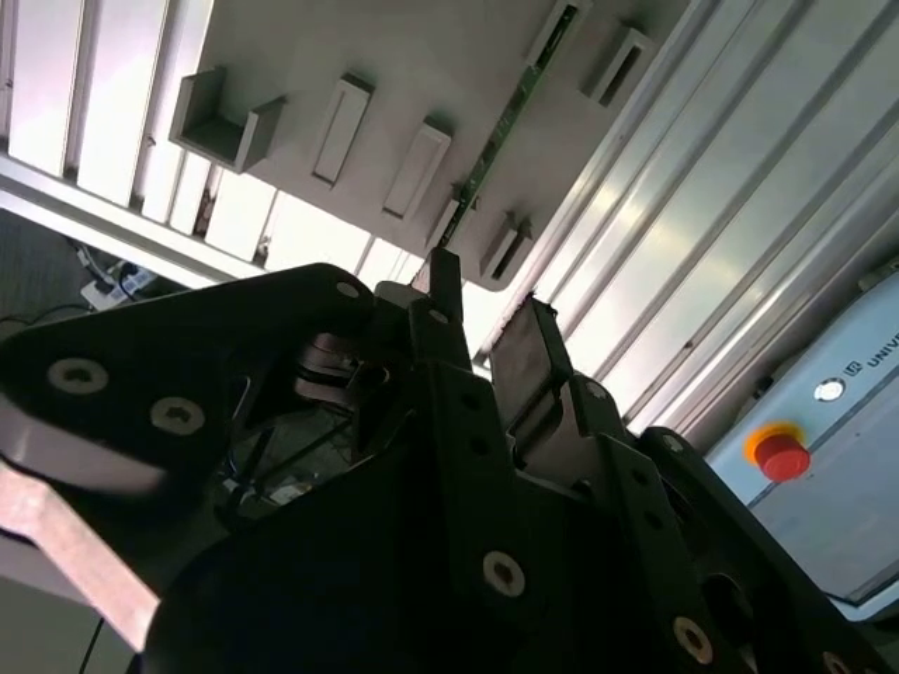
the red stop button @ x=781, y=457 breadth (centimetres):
2.8
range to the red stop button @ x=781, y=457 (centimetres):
34.1
